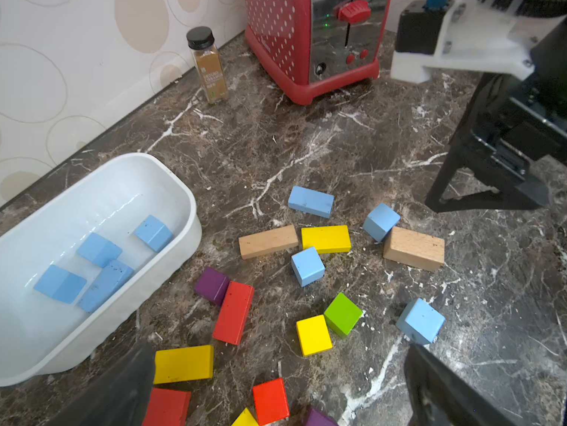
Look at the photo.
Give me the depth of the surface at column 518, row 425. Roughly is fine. 24 cm
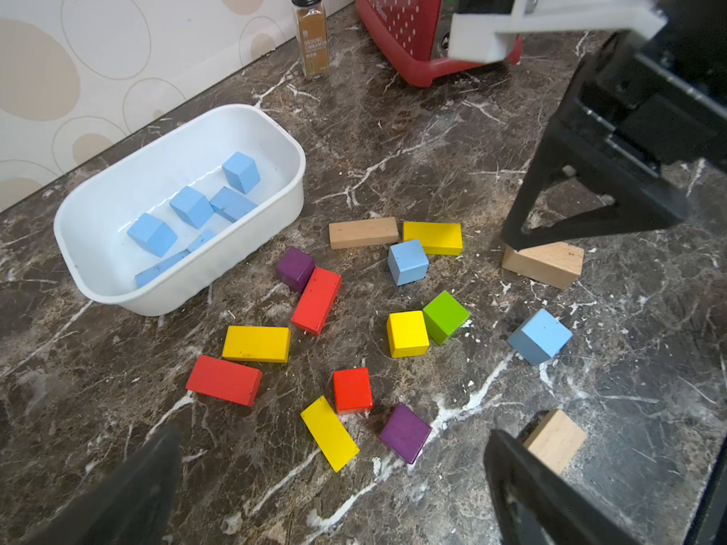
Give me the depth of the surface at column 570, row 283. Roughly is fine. 31 cm
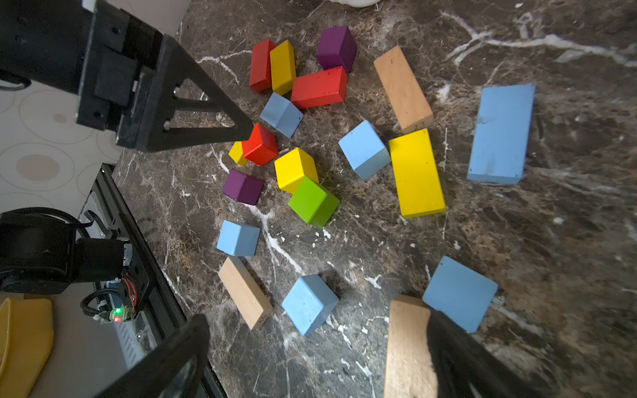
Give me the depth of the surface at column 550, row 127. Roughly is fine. 15 cm
